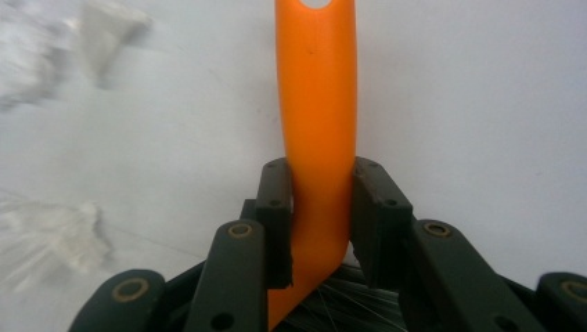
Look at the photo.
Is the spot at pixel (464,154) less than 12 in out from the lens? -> Yes.
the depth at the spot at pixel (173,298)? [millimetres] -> Approximately 64 mm.
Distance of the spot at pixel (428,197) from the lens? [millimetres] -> About 127 mm.
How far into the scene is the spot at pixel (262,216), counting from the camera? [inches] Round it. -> Roughly 3 in.
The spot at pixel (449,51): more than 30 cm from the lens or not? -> No.
